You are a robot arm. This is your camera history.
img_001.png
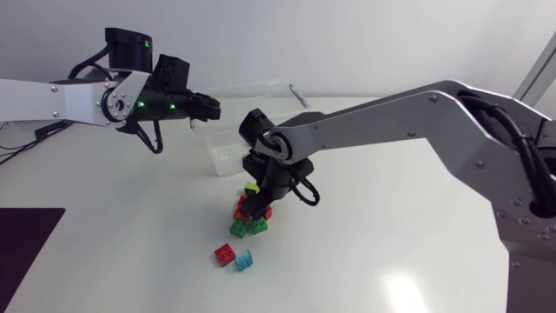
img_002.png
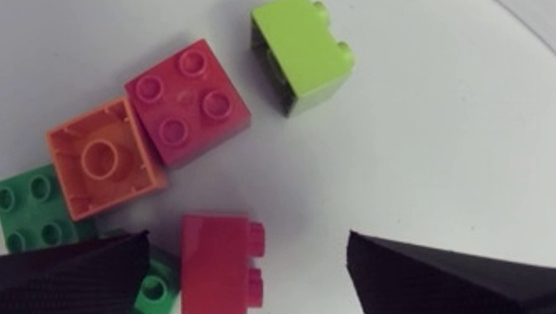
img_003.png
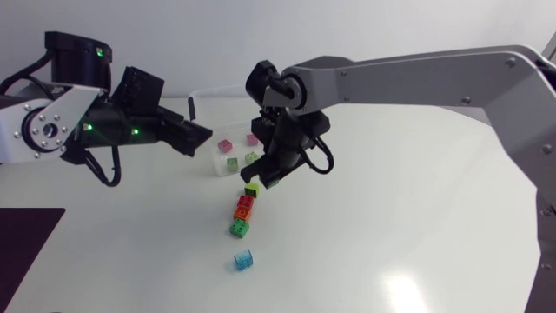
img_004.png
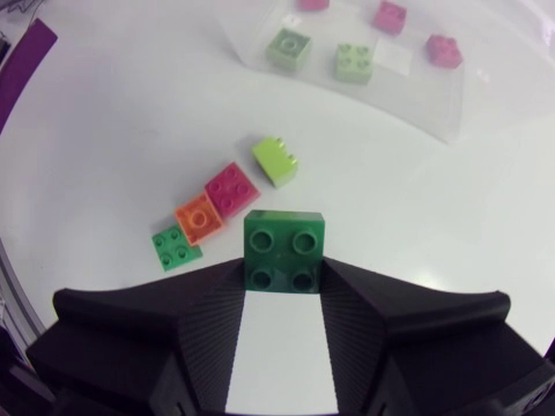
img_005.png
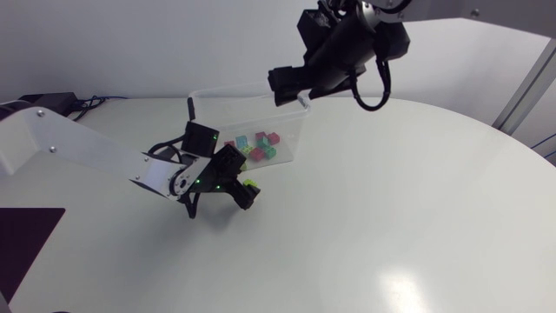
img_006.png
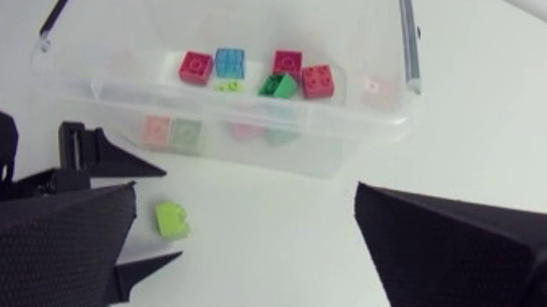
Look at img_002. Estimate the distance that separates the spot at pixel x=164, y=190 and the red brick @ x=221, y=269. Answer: It's about 4.5 cm.
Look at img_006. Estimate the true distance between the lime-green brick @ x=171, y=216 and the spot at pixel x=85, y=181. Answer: That's roughly 10.1 cm.
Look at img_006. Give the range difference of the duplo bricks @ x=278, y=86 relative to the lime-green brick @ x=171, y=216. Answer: 5.4 cm more distance.
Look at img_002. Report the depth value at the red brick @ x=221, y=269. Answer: About 10.3 cm.
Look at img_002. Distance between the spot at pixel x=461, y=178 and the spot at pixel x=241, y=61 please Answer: Close to 9.9 cm.
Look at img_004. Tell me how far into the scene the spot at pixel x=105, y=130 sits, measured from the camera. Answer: 23.4 cm, roughly.
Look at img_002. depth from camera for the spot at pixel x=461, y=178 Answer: 14.3 cm.
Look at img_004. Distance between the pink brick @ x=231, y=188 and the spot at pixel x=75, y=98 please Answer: Roughly 26.2 cm.
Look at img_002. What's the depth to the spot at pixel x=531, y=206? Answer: The depth is 14.5 cm.
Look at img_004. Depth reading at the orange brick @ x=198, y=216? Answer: About 20.0 cm from the camera.
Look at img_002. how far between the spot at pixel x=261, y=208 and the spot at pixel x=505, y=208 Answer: The distance is about 10.5 cm.
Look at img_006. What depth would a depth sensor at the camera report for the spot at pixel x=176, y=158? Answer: It's about 39.1 cm away.
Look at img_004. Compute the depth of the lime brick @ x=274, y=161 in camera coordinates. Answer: Around 18.6 cm.
